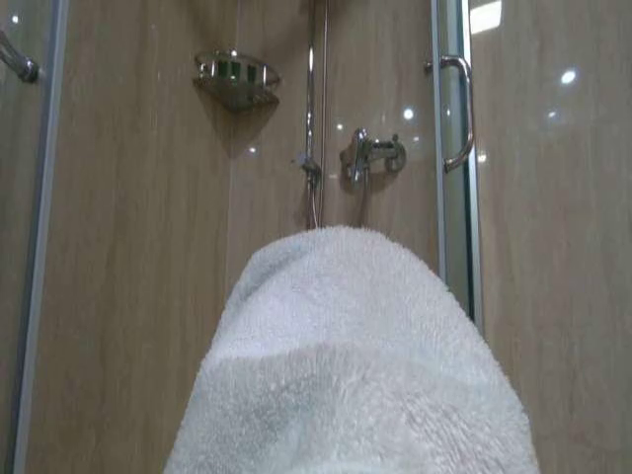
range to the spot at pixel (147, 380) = 93 centimetres.
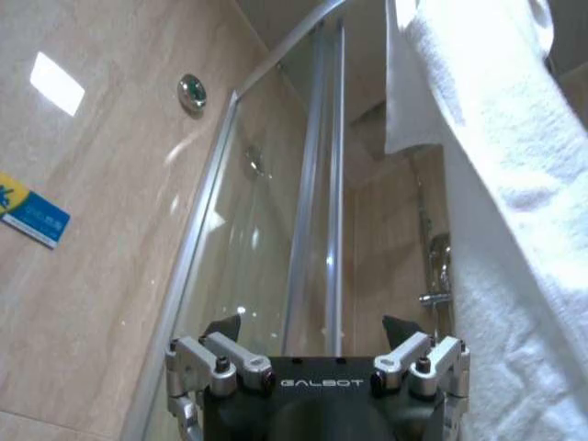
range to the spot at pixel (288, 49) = 90 centimetres.
